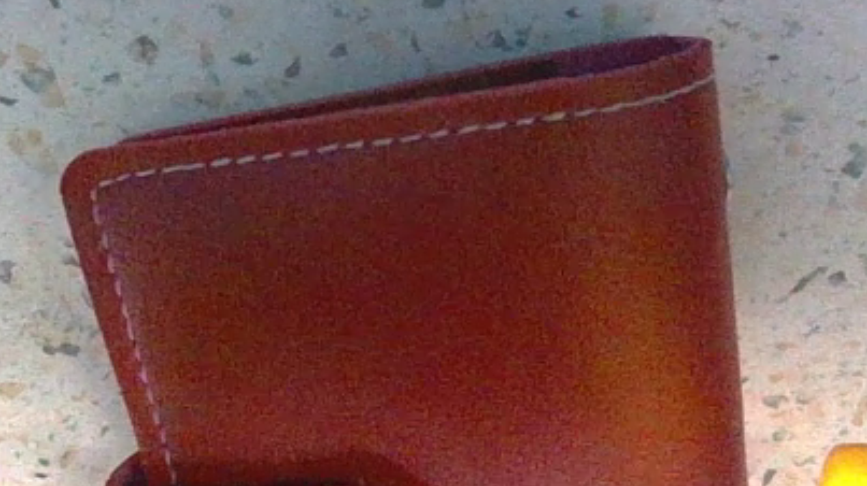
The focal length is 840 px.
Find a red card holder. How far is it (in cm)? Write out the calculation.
Pixel: (416, 319)
Endpoints: (130, 411), (737, 364)
Size in the image = √((737 − 130)² + (411 − 364)²) = 609 px
Physical size ≈ 7.1 cm
Distance from the camera = focal length × physical size / size in the image = 840 × 7.1 / 609 = 9.8 cm
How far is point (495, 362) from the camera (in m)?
0.092
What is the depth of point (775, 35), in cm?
10.3
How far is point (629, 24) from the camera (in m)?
0.103
